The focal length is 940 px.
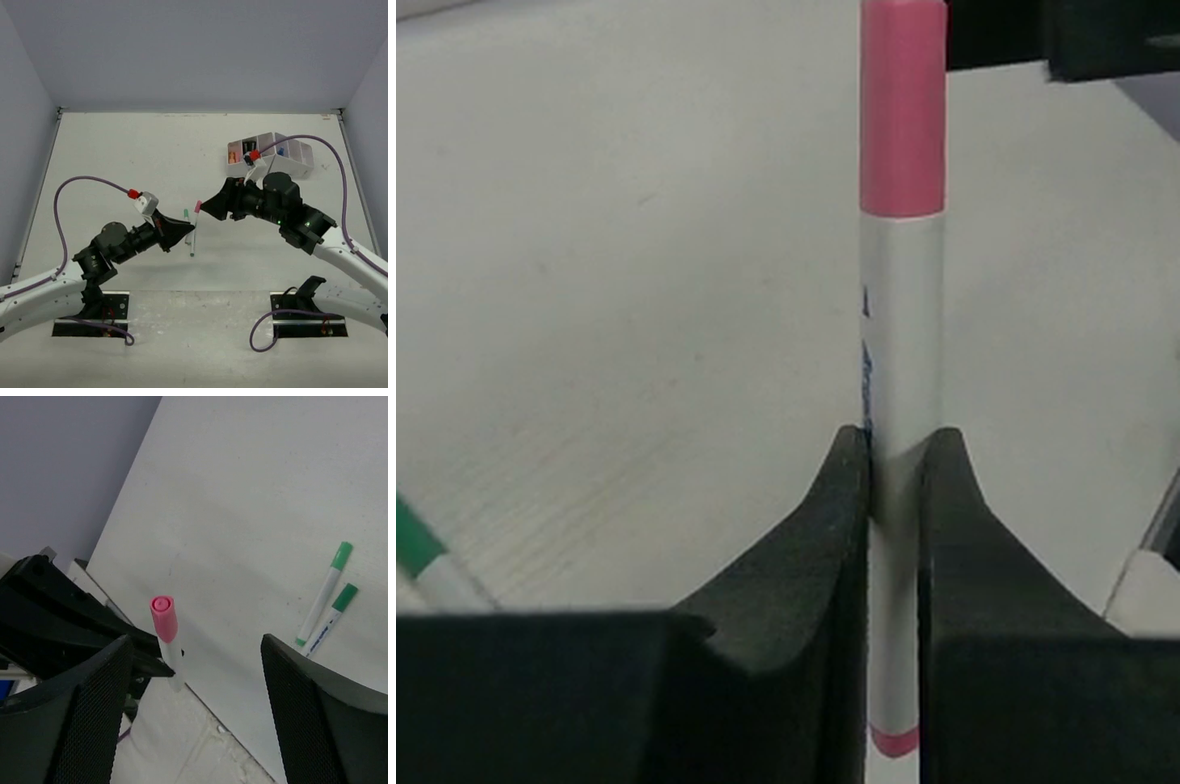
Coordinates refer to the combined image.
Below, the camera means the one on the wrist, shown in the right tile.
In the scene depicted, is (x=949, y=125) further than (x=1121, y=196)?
No

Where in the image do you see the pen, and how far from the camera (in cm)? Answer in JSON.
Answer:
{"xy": [898, 240], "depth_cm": 12.2}

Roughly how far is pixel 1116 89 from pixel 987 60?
1.768 feet

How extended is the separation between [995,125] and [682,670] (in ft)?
1.875

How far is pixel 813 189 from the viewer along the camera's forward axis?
1.534ft

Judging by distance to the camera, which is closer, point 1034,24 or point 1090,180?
point 1034,24

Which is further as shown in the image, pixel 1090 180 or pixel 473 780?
pixel 1090 180

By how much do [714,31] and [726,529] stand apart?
286mm

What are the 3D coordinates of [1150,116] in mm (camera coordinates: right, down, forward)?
(286, -219, 694)

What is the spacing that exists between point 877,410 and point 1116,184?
51.4 cm

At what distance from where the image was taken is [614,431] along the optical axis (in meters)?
0.360

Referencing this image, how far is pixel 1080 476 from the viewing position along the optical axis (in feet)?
1.430

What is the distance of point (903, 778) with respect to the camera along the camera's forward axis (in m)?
0.054

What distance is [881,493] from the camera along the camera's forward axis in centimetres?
11.5

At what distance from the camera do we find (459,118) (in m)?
0.409

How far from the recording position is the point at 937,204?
0.122 metres

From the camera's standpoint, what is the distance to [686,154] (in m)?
0.447

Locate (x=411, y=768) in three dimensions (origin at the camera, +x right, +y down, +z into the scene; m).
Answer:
(-0.012, 0.013, 0.034)
